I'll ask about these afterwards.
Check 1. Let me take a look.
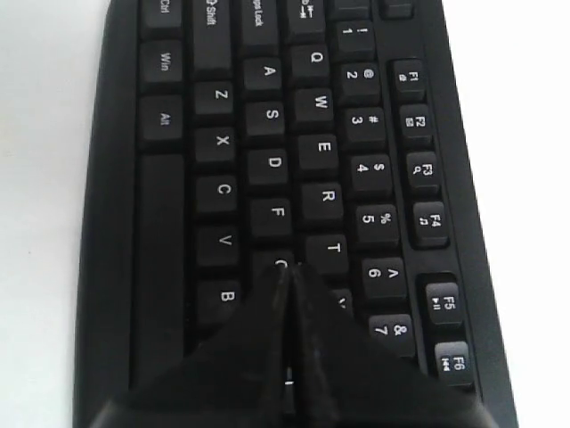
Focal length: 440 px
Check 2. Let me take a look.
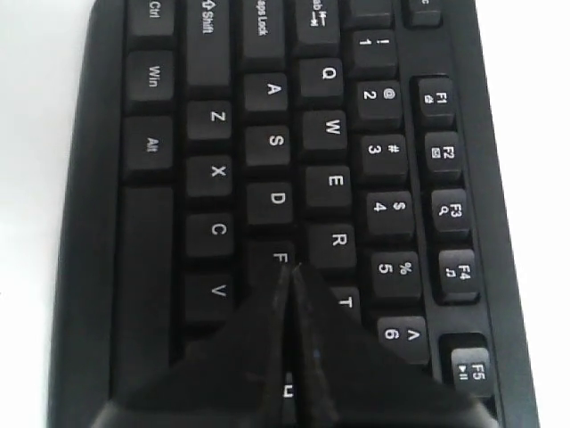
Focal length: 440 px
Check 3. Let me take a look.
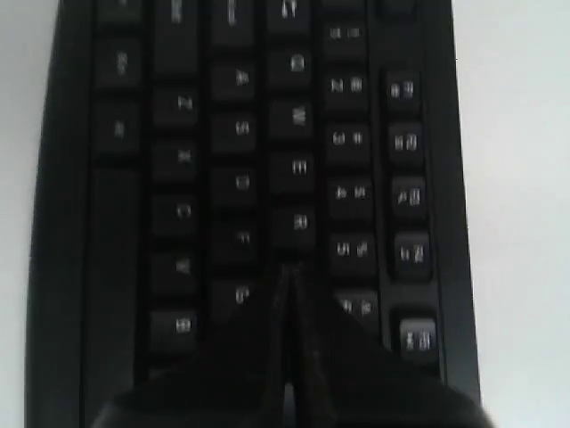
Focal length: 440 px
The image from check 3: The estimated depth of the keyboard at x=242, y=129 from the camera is 148 millimeters.
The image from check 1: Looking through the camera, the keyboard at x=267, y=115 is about 168 millimeters away.
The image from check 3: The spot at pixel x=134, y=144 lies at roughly 147 millimeters from the camera.
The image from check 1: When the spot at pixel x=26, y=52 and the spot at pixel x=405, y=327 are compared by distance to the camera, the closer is the spot at pixel x=405, y=327.
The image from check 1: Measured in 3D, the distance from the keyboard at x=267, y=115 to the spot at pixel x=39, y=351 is 120 millimeters.
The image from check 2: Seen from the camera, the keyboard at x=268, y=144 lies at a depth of 145 millimeters.
